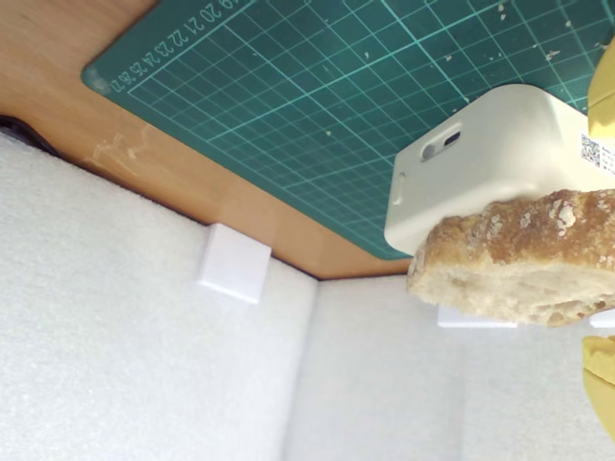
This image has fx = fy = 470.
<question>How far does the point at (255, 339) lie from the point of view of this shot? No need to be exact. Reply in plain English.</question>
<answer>Approximately 51 centimeters.</answer>
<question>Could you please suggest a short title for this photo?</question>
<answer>A gripper's workspace view</answer>
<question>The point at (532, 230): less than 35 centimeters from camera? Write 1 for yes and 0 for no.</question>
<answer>1</answer>
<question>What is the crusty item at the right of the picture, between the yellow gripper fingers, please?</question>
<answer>A piece of bread</answer>
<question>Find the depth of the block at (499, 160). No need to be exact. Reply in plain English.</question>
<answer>Close to 22 centimeters.</answer>
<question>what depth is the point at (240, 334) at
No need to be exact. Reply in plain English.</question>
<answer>50 centimeters or so.</answer>
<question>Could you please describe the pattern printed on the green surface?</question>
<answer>It has a grid of pale lines, with numbers along one edge.</answer>
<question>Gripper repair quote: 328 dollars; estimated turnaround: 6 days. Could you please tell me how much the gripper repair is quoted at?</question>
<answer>The gripper repair is quoted at 328 dollars.</answer>
